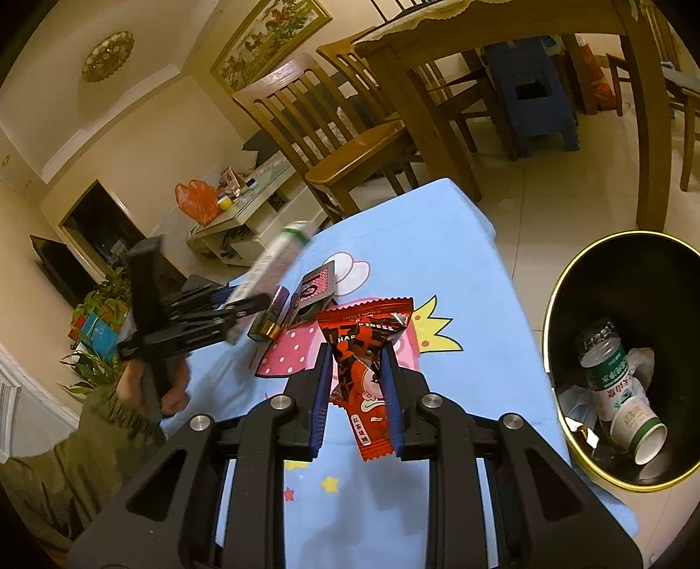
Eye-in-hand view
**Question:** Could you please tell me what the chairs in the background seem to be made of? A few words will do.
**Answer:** Brown wood

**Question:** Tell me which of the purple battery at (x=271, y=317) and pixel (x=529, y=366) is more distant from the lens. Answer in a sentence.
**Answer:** Between pixel (x=529, y=366) and the purple battery at (x=271, y=317), the one that lies farther from the camera is the purple battery at (x=271, y=317).

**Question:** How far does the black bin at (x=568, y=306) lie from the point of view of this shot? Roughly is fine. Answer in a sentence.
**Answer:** The black bin at (x=568, y=306) sits 20 cm from the camera.

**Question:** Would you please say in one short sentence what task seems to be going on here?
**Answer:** Used items seem to be getting cleared off the table into a bin.

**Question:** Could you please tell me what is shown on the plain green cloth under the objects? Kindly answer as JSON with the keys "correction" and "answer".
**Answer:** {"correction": "The cloth is light blue and printed, not plain green.", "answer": "It has cartoon-style designs, including a yellow crown-like shape and small stars."}

